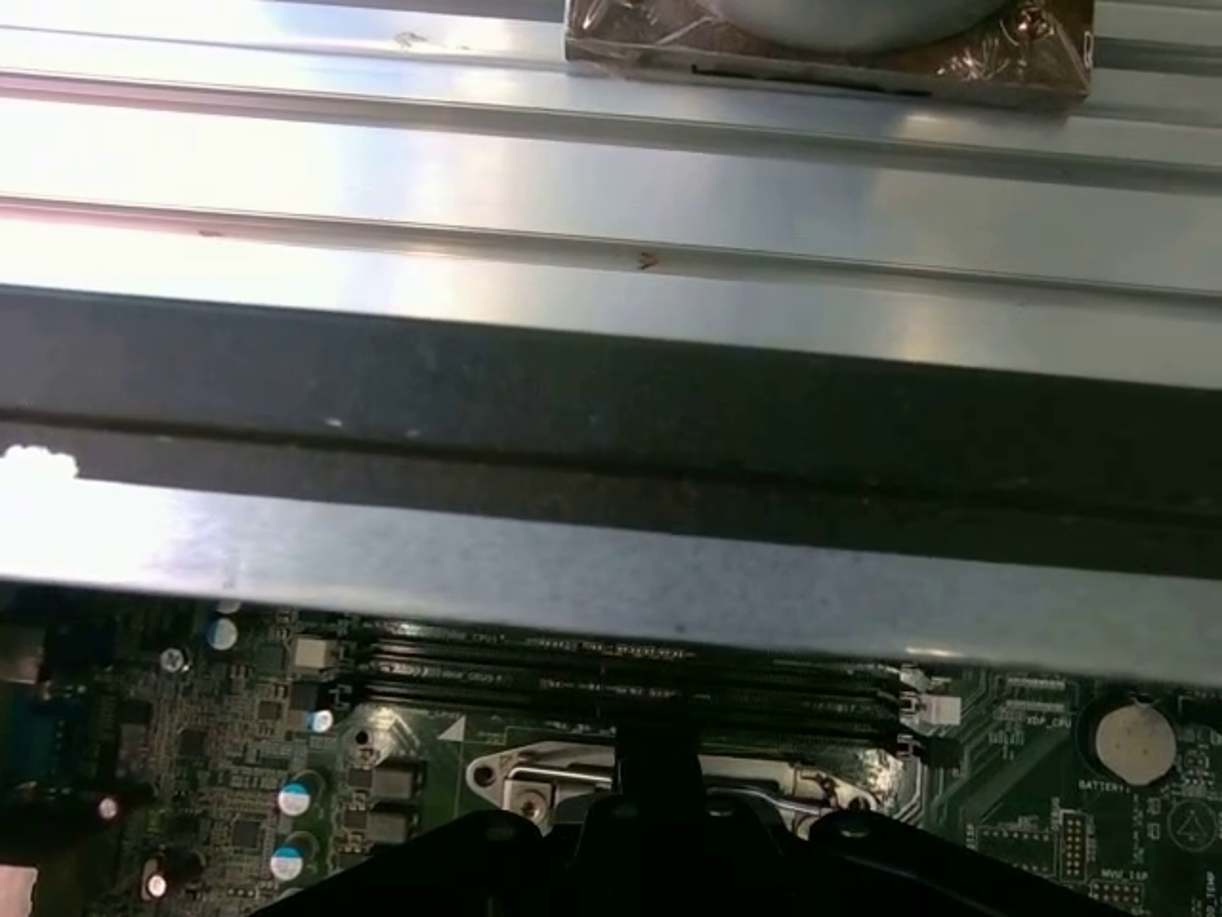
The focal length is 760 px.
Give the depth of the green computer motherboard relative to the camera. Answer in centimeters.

19.0

